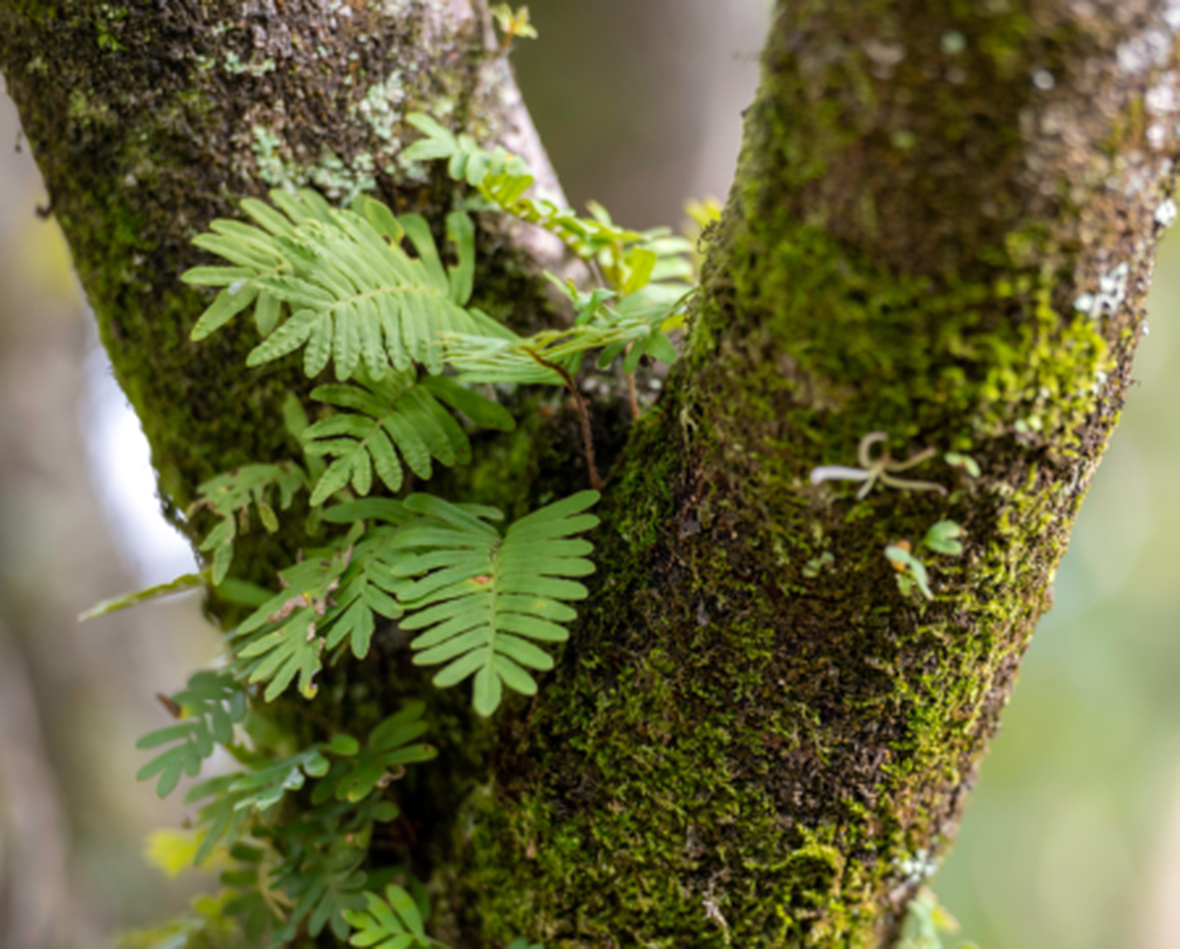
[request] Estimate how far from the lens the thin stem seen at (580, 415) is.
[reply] Somewhere near 23cm.
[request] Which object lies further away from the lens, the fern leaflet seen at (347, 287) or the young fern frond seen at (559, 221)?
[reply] The more distant is the young fern frond.
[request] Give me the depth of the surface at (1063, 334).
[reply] Approximately 16cm.
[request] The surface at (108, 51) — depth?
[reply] 22cm, roughly.
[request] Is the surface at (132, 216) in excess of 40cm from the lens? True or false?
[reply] false
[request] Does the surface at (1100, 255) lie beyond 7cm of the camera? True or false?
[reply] true
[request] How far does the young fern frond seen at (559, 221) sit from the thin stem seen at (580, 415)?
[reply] It's about 5cm.
